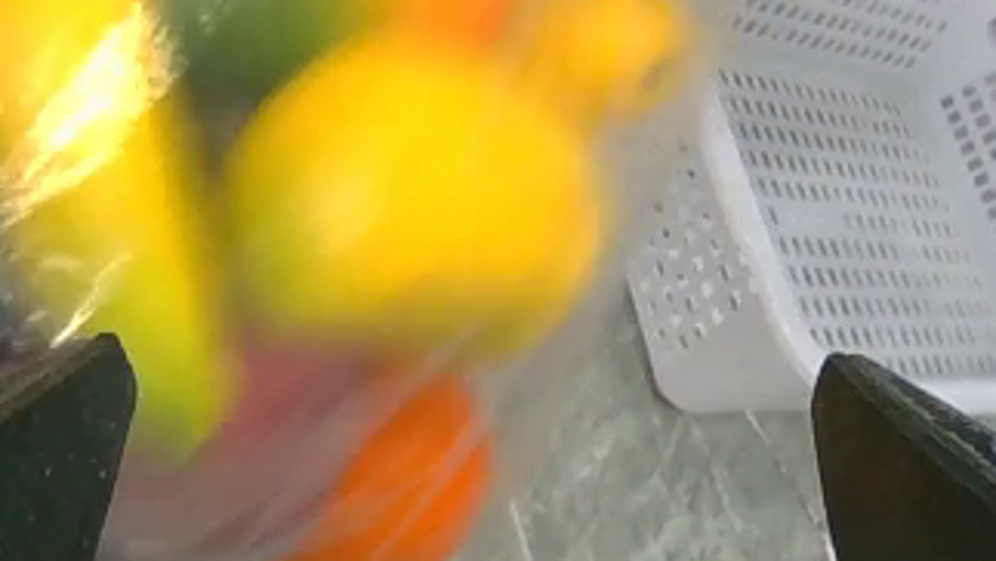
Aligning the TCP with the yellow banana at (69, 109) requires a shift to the left.
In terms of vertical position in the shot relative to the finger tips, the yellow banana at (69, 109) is further up.
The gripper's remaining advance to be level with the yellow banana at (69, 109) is 5.5 centimetres.
